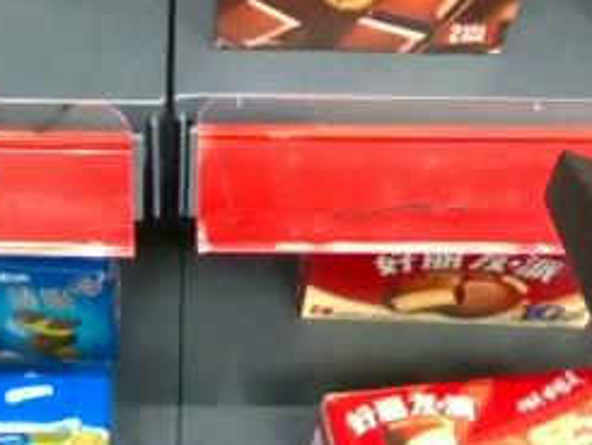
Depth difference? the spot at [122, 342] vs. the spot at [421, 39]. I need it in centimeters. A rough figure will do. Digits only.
37
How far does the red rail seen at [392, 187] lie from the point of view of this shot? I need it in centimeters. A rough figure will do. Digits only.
24
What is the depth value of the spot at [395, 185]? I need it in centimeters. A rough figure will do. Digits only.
24
